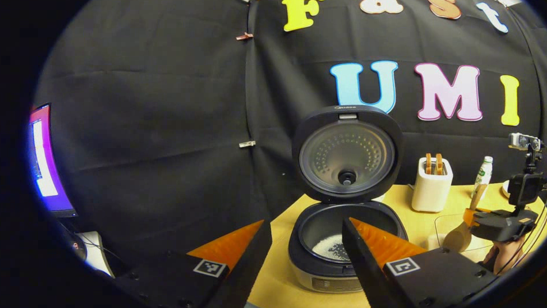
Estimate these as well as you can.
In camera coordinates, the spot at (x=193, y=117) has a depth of 30.8 in.
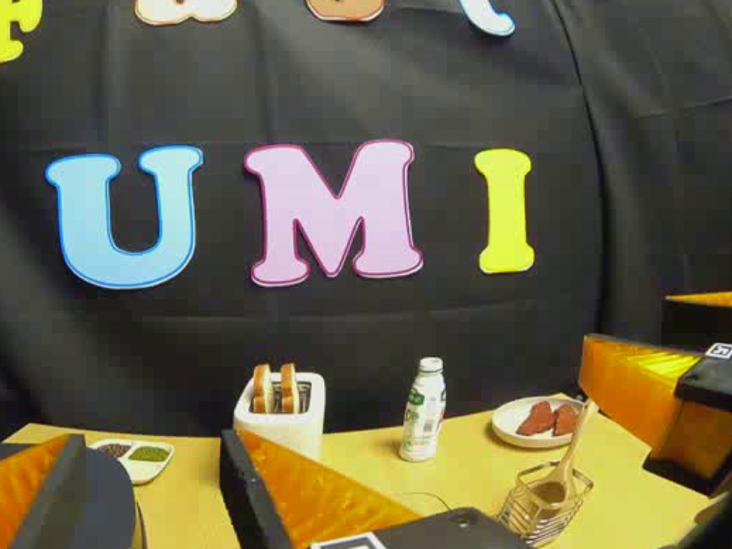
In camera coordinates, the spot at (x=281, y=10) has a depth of 33.1 in.
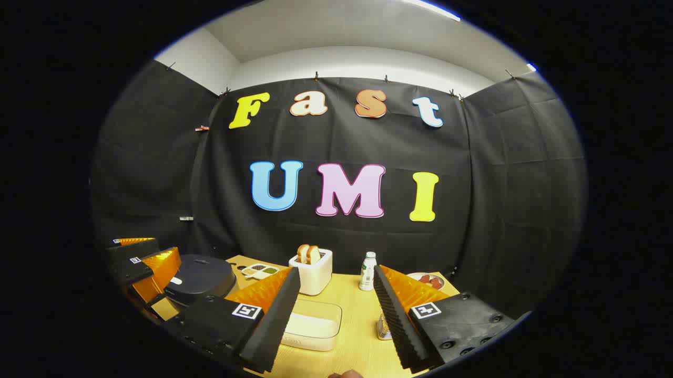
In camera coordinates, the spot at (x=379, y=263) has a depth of 33.2 in.
